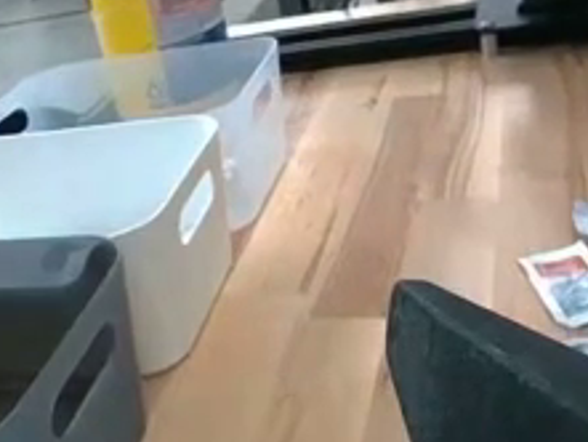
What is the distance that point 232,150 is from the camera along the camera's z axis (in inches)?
20.05

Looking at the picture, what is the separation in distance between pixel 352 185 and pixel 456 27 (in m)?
0.25

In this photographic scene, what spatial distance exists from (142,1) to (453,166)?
272 millimetres

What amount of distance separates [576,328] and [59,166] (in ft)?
0.96

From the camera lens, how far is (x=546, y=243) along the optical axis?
18.34 inches

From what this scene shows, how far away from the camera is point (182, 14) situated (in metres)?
0.68

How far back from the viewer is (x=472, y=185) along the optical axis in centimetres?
53.6

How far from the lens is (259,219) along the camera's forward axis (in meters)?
0.54

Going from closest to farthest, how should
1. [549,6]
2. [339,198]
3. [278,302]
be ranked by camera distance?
[278,302]
[339,198]
[549,6]

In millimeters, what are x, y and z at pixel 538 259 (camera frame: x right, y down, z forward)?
(115, 18, 453)

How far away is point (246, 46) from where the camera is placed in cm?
59.4

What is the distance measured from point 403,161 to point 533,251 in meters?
0.14

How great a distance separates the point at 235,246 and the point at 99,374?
0.20 metres

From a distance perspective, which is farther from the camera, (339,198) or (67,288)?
(339,198)

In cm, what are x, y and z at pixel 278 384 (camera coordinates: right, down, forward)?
(-0.9, 7.3, 39.8)

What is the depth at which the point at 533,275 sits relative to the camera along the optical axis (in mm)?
441

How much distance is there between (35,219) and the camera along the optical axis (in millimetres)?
532

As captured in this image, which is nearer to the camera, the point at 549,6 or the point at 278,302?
the point at 278,302

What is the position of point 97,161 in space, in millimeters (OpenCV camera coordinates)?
(-118, -36, 503)

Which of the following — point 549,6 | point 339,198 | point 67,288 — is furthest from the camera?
point 549,6

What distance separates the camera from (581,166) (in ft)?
1.75

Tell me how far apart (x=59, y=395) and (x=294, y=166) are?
32.8 cm

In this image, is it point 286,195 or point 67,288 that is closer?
point 67,288
